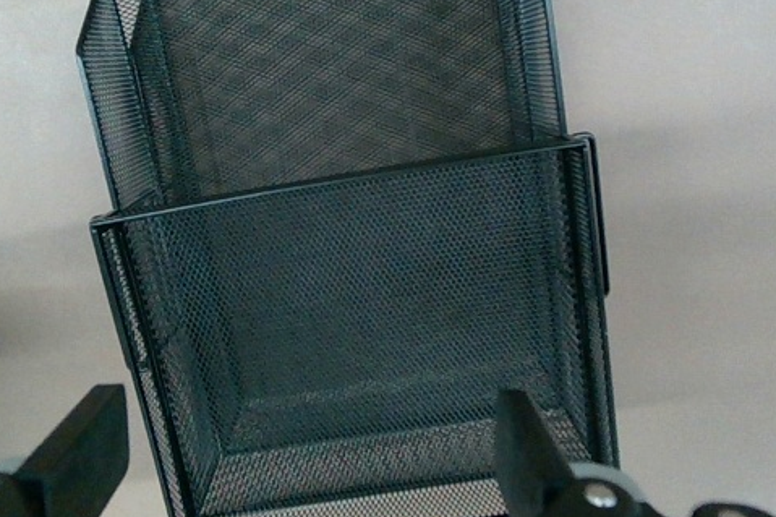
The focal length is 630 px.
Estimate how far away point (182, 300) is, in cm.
40.1
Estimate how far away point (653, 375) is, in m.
0.48
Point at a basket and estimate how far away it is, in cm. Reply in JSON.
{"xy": [324, 334], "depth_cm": 47.1}
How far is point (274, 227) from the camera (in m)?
0.46
